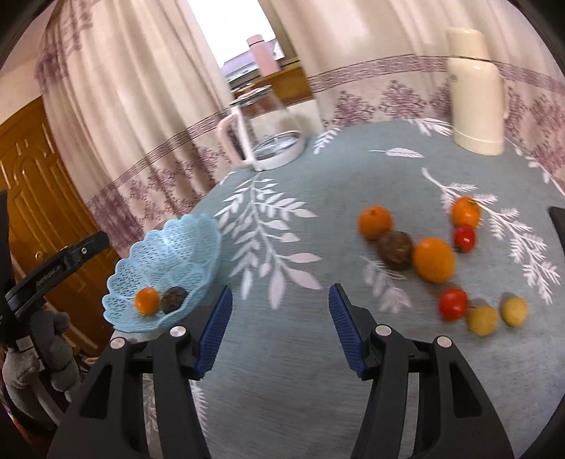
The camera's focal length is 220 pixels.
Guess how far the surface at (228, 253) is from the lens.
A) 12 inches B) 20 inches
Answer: A
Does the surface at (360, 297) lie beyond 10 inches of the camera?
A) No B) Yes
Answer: A
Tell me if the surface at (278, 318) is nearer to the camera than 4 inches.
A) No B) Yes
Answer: A
